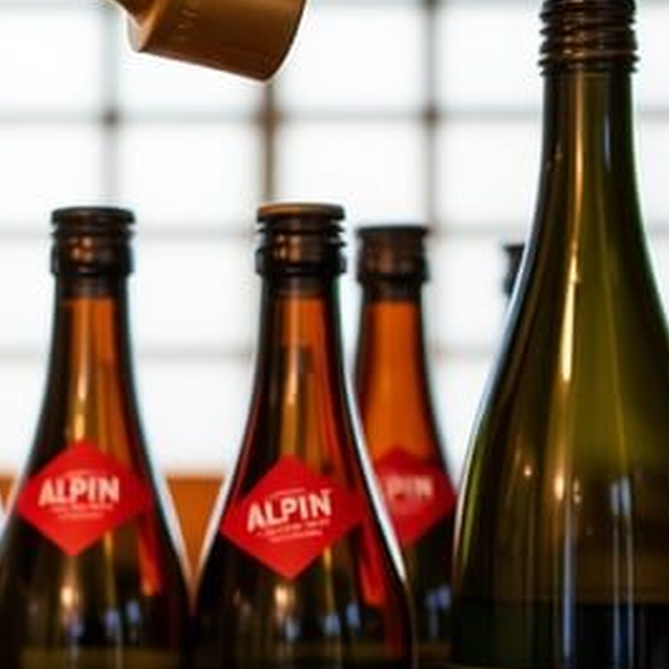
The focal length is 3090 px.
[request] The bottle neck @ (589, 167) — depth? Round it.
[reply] As far as I can tell, the bottle neck @ (589, 167) is 94 cm from the camera.
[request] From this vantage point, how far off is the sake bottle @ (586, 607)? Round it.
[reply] The sake bottle @ (586, 607) has a depth from the camera of 91 cm.
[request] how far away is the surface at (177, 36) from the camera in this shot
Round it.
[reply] The range from the camera to the surface at (177, 36) is 92 cm.
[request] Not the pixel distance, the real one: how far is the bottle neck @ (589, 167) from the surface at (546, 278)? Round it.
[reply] Measured point to point, the bottle neck @ (589, 167) and the surface at (546, 278) are 4 cm apart.
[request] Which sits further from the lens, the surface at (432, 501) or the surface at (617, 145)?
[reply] Of the surface at (617, 145) and the surface at (432, 501), the one farther from the camera is the surface at (432, 501).
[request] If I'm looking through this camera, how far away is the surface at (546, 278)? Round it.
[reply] The distance from the camera to the surface at (546, 278) is 96 cm.
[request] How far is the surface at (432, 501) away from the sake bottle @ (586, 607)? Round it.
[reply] The sake bottle @ (586, 607) lies at a distance from the surface at (432, 501) of about 21 cm.
